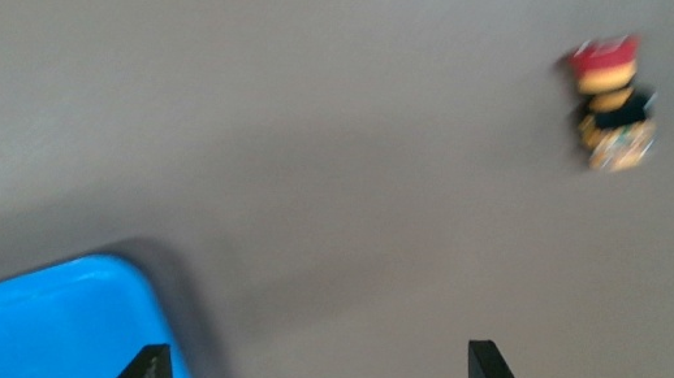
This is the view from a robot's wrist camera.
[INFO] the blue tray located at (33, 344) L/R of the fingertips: left
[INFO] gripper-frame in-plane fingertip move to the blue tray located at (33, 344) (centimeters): left 23.2 and down 10.0
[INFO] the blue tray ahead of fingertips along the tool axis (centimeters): 21.0
